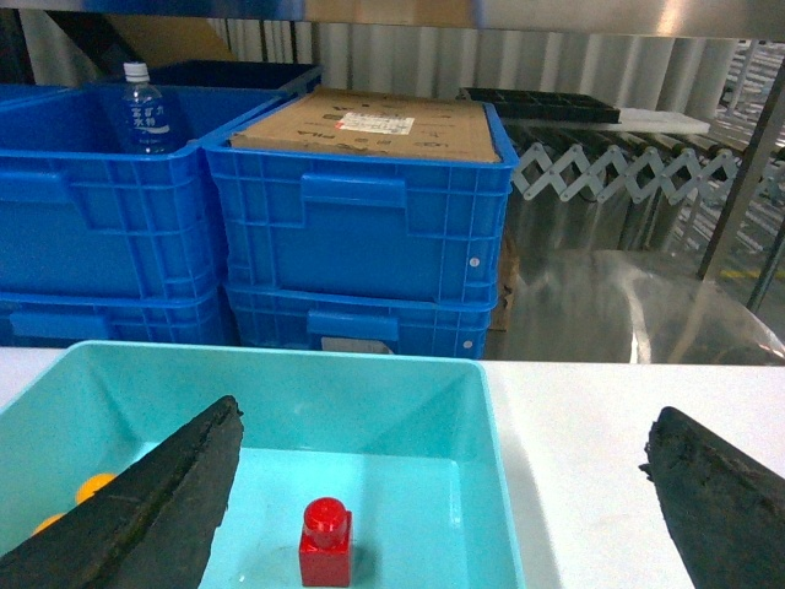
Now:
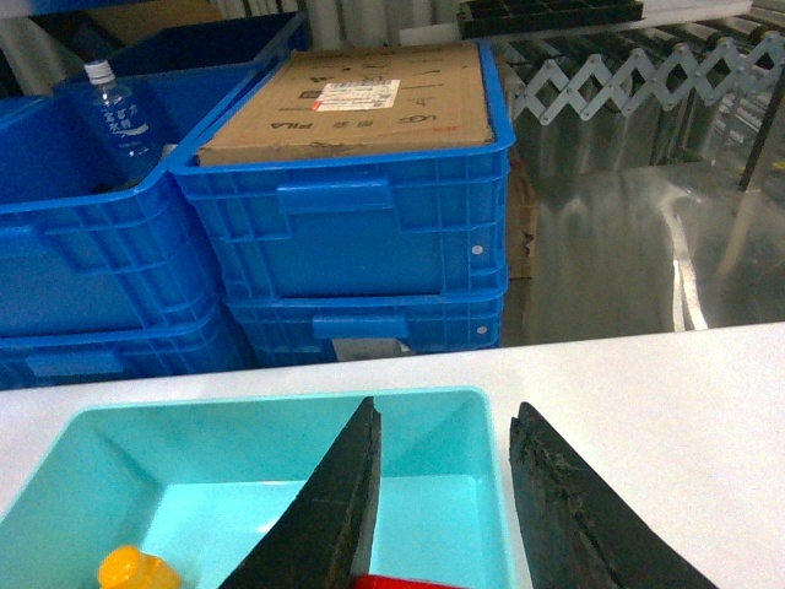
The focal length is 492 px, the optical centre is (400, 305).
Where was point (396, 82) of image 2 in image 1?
[411, 119]
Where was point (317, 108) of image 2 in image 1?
[339, 127]
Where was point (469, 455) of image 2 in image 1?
[456, 437]
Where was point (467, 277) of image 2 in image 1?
[462, 287]
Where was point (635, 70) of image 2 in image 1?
[611, 164]
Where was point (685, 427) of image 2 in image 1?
hidden
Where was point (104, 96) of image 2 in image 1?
[135, 94]
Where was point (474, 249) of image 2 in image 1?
[471, 261]
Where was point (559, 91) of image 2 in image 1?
[543, 172]
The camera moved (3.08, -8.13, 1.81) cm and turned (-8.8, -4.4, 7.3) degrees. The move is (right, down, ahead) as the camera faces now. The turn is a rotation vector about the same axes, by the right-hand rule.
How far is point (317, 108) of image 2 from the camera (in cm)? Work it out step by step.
In image 1: (339, 127)
Lens distortion: small
Corrected for the turn = (339, 127) rotated by (8.8, 4.4, -7.3) degrees = (346, 46)
Parallax in y = 46 - 108 = -62 px
Pixels from centre = 46 - 305 = -259 px
Depth = (focal length × move down - pixels from centre × move ahead) / parallax = (492 × (-8.13) - (-259) × 1.81) / (-62) = (-3999.96 - (-468.79)) / (-62) = -3531.17 / (-62) = 57.0 cm
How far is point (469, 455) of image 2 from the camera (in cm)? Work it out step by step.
In image 1: (456, 437)
Lens distortion: small
Corrected for the turn = (456, 437) rotated by (8.8, 4.4, -7.3) degrees = (504, 350)
Parallax in y = 350 - 455 = -105 px
Pixels from centre = 350 - 305 = 45 px
Depth = (focal length × move down - pixels from centre × move ahead) / parallax = (492 × (-8.13) - 45 × 1.81) / (-105) = (-3999.96 - 81.45) / (-105) = -4081.41 / (-105) = 38.9 cm
